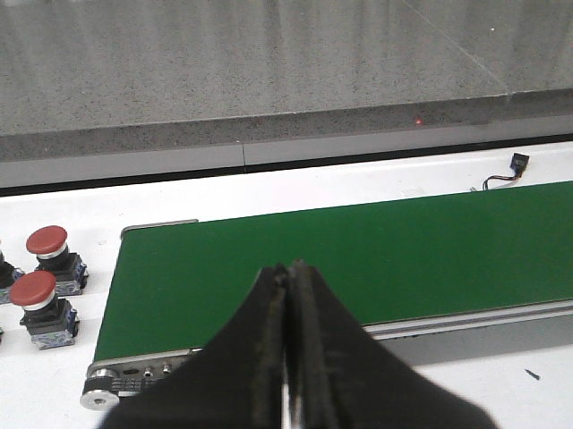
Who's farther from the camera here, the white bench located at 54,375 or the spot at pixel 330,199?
I think the spot at pixel 330,199.
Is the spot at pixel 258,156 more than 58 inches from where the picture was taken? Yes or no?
no
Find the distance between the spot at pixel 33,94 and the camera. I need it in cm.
The spot at pixel 33,94 sits about 65.2 centimetres away.
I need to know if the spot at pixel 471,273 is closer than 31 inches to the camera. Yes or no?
yes
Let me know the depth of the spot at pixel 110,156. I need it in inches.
It's roughly 23.9 inches from the lens.
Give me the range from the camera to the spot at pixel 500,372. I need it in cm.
Roughly 39.4 centimetres.
